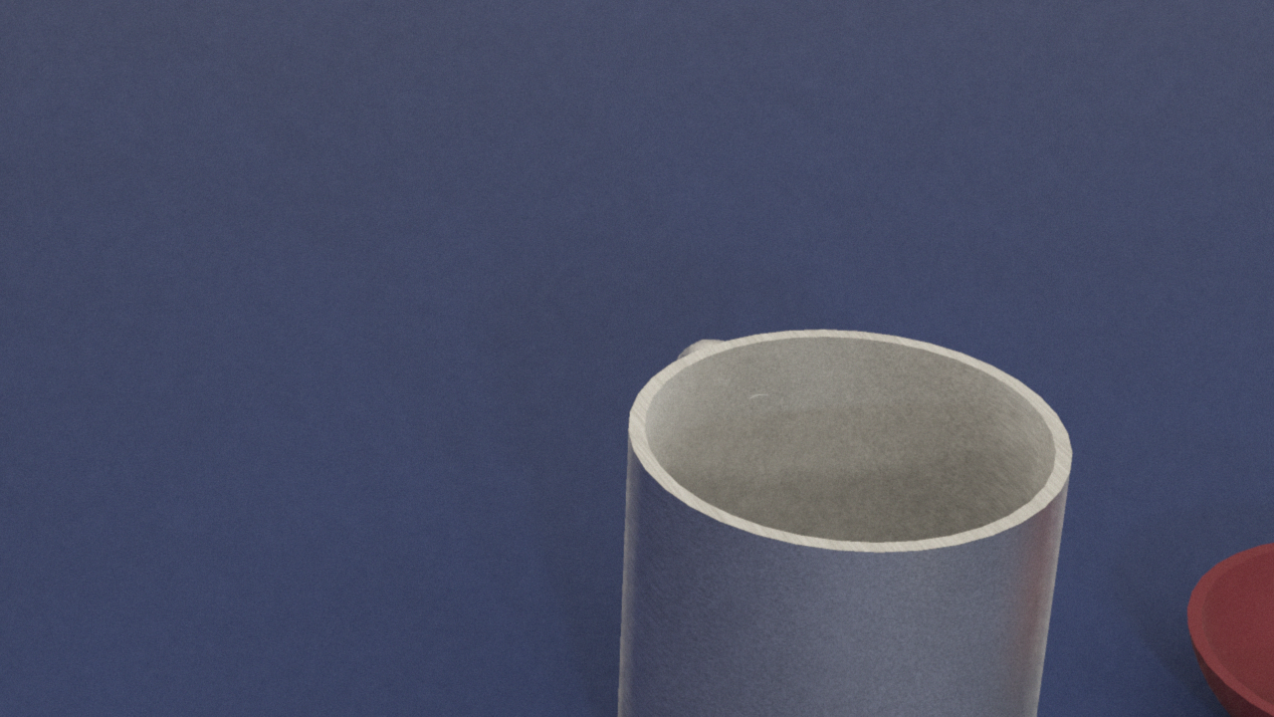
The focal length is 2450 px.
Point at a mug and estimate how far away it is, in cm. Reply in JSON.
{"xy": [846, 477], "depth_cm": 50.9}
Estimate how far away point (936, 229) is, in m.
0.741
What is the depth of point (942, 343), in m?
0.676
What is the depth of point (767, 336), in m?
0.493
